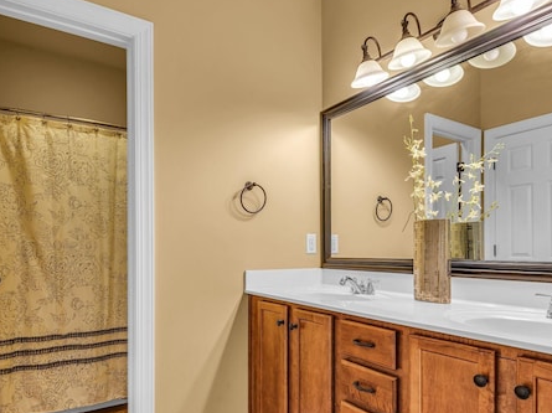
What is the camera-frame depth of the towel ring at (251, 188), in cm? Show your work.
Opposite edges: (252, 181), (252, 215)
Physical size parallel to the image plane: about 18.5 cm
Size in pixels = 215 - 181 = 34 px
Focal length: about 400 px
Depth = focal length * physical size / size in pixels = 400 * 18.5 / 34 = 217.6 cm
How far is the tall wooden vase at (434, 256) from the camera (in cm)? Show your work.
Opposite edges: (430, 219), (432, 302)
Physical size parallel to the image plane: about 34.3 cm
Size in pixels = sqrt((432 - 430)^2 + (302 - 219)^2) = 83 px
Depth = focal length * physical size / size in pixels = 400 * 34.3 / 83 = 165.3 cm
